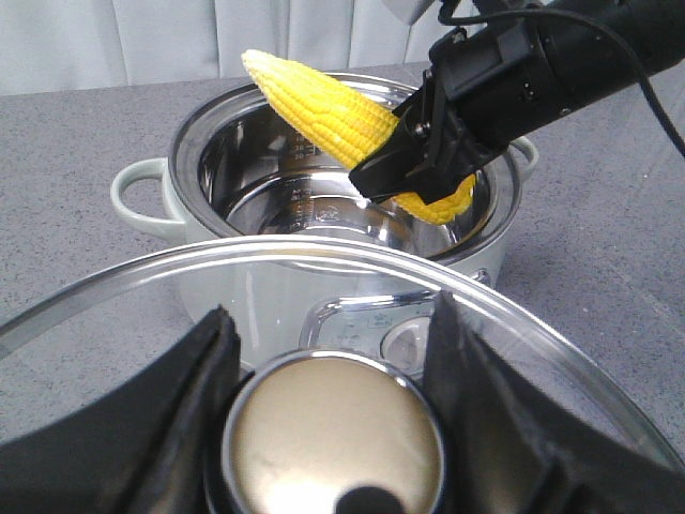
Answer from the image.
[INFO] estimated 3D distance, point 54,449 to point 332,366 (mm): 50
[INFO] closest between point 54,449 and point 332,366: point 54,449
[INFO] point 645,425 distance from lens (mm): 156
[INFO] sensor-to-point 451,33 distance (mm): 296
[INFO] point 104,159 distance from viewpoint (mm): 556
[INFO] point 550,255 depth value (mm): 502
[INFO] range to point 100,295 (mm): 179
